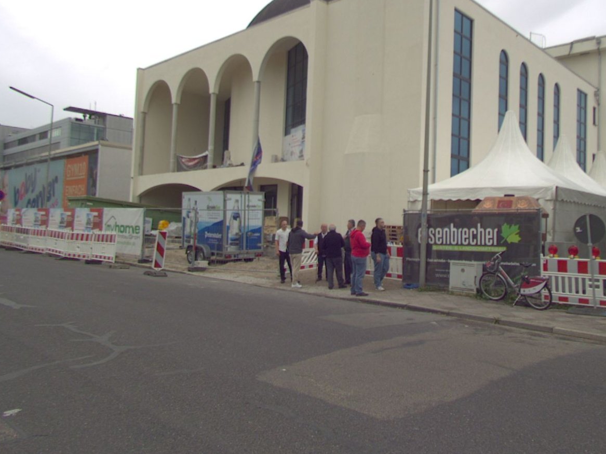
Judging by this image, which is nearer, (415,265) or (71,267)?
(415,265)

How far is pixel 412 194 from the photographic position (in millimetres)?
17469

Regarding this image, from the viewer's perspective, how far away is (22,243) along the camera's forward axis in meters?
24.2

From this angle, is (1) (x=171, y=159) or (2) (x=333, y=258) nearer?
(2) (x=333, y=258)

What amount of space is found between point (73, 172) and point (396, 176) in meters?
33.1

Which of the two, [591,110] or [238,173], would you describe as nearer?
[238,173]

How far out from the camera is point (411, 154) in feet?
66.3

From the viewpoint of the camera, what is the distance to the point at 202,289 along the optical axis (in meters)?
12.1

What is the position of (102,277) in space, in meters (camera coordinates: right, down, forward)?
(-5.19, 1.25, 14.00)

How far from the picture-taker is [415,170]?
65.7ft

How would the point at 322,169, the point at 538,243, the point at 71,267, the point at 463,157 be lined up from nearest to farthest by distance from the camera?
1. the point at 538,243
2. the point at 71,267
3. the point at 463,157
4. the point at 322,169

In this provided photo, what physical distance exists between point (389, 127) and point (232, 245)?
802 centimetres

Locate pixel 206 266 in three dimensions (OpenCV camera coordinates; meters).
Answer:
(-3.15, 1.25, 17.43)

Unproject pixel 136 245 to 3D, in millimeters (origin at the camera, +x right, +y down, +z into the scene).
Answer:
(-6204, 653, 20079)

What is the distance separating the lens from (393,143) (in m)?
20.8

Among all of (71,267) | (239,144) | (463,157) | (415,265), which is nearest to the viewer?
(415,265)

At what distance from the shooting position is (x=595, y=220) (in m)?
16.3

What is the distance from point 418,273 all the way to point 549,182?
5330mm

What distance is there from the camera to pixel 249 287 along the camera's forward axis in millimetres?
13435

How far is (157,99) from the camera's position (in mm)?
37040

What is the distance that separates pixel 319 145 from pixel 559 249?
12.8 meters

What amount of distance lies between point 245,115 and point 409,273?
64.9 feet

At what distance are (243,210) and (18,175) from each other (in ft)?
158
